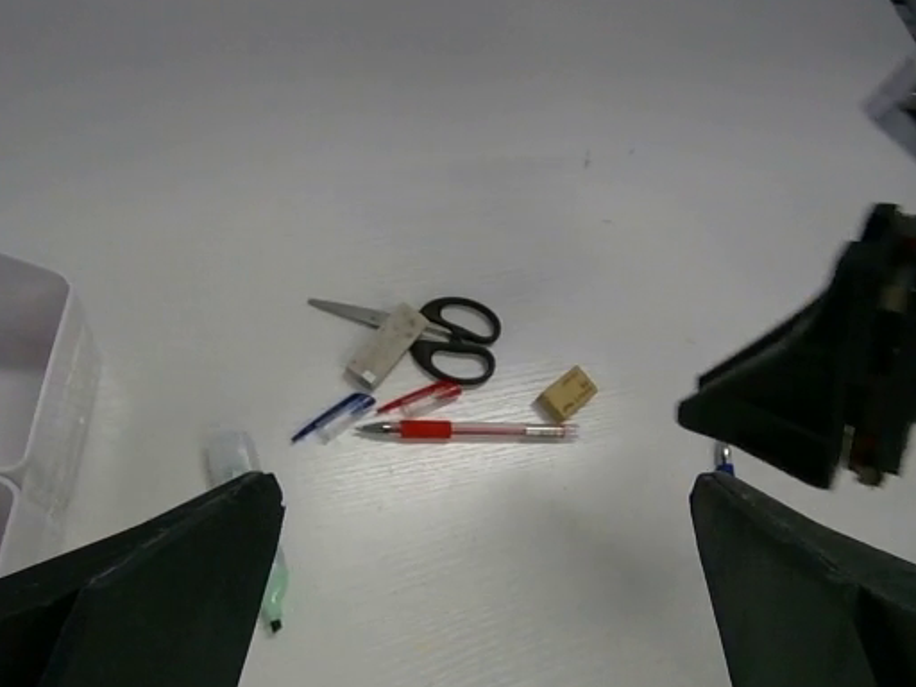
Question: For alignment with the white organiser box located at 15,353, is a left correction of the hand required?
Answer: yes

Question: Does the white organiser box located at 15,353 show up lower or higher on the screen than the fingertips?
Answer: higher

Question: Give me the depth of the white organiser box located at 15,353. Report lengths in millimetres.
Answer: 344mm

